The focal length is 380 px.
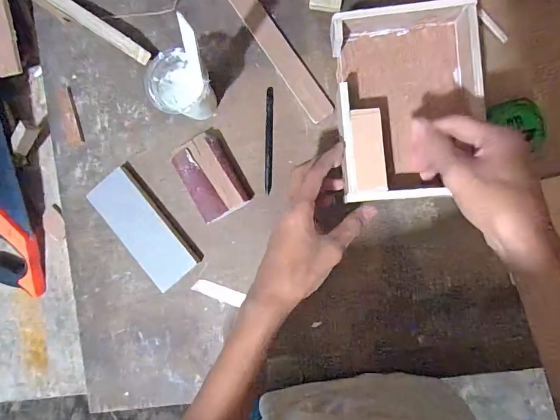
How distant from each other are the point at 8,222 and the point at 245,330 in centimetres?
43.9

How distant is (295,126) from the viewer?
0.50m

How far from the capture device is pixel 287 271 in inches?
13.57

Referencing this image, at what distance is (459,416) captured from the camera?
0.41 meters

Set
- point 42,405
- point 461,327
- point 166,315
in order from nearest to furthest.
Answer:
point 461,327
point 166,315
point 42,405

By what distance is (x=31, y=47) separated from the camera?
1.787 ft

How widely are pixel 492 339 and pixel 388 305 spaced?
120 mm

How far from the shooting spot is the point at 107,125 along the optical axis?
0.52 m

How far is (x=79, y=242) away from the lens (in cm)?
52.4

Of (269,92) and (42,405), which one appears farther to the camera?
(42,405)

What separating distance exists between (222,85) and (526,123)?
37.0cm

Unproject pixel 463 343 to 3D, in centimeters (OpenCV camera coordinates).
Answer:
(22.1, 16.1, 46.6)

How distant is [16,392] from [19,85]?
1.589 ft

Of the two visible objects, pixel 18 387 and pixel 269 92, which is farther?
pixel 18 387

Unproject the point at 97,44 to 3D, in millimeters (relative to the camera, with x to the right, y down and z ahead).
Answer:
(-251, -228, 507)

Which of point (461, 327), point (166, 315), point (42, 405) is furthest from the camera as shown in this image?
point (42, 405)

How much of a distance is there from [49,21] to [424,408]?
0.68 metres

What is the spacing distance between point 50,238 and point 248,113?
376mm

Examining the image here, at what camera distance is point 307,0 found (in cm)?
48.3

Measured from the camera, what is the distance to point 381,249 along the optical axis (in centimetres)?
49.4

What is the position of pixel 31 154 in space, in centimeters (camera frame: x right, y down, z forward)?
(-38.0, -8.5, 56.5)

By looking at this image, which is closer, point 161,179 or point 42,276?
point 161,179

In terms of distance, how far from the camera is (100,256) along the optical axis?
0.52m
